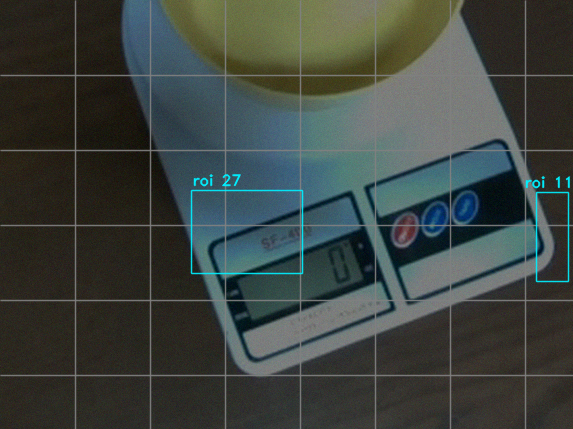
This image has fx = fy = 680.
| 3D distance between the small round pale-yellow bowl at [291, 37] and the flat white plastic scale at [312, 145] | 0.05 m |
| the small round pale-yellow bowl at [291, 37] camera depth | 0.29 m |
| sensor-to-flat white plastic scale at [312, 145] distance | 0.28 m |
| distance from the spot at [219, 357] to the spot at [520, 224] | 0.15 m |
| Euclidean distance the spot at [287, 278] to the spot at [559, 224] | 0.13 m |
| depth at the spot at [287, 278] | 0.29 m |
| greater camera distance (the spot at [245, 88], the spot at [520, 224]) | the spot at [520, 224] |
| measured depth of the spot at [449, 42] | 0.31 m |
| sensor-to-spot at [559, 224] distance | 0.32 m |
